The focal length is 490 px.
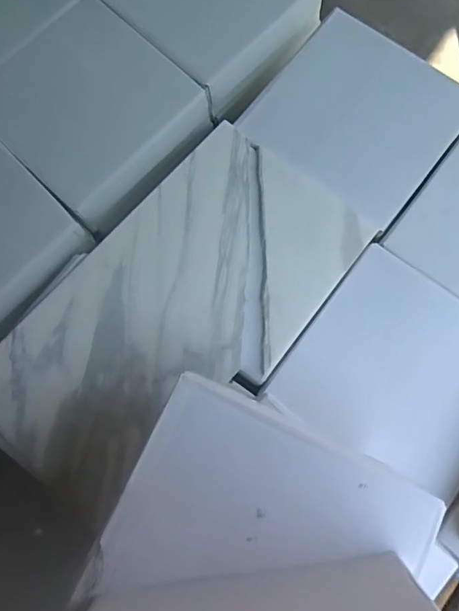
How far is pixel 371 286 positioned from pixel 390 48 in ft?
1.415

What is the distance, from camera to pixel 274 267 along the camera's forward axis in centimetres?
78.6

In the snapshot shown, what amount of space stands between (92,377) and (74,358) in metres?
0.043

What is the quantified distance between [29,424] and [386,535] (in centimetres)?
51.2

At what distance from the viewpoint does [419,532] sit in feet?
1.692

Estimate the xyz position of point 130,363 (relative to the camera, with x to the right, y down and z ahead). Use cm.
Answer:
(-15.0, 8.7, 75.1)

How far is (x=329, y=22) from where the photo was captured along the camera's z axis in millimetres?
864

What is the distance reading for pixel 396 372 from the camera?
77.7 centimetres

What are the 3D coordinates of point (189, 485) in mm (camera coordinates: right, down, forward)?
(-42, 190, 529)

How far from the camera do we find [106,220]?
3.017 ft

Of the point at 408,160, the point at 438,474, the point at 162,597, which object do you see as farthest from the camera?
the point at 408,160

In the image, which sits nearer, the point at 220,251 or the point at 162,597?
the point at 162,597

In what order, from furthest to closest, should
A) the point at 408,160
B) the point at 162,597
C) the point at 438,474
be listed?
the point at 408,160 > the point at 438,474 > the point at 162,597

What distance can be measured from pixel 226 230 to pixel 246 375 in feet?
0.770

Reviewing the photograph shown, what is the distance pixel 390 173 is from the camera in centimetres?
81.9

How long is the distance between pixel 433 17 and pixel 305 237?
1.086 m

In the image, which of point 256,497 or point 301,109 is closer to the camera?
point 256,497

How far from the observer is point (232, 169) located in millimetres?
816

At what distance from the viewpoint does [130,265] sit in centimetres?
78.7

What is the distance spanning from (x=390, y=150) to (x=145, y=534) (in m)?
0.686

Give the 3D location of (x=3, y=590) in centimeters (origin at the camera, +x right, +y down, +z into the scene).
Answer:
(-54.1, 68.2, 121.5)

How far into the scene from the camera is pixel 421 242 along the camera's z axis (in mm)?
793

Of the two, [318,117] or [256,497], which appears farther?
[318,117]
